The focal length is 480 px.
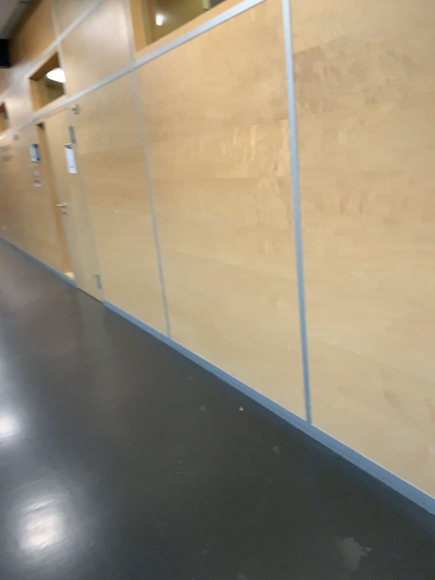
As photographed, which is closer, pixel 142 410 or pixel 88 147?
pixel 142 410

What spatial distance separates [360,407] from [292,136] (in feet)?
4.01

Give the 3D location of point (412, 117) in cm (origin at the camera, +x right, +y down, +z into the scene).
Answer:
(64, -55, 158)

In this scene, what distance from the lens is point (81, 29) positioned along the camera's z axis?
4.01 metres

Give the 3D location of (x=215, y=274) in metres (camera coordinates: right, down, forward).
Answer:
(-0.01, -0.06, 2.95)

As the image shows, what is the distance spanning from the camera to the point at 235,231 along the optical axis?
2.66m

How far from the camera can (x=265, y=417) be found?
2678 mm

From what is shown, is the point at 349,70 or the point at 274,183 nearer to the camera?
the point at 349,70

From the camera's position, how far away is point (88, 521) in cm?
202

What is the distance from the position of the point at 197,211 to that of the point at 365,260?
4.41 ft

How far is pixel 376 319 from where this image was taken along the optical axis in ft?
6.27

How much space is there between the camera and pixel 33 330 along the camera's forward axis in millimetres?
4488

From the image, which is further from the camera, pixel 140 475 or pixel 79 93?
pixel 79 93

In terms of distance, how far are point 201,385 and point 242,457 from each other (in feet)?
2.85

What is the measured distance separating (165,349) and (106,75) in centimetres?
218

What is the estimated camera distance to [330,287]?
6.91ft

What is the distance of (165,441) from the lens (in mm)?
2535

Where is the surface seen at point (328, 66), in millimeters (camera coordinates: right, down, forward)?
(428, -833, 1839)

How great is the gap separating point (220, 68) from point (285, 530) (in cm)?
215

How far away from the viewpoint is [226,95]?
8.05ft

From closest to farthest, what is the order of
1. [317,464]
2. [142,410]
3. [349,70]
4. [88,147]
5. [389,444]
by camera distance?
1. [349,70]
2. [389,444]
3. [317,464]
4. [142,410]
5. [88,147]

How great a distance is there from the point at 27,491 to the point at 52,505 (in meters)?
0.18

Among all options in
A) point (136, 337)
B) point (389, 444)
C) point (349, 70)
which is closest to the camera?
point (349, 70)
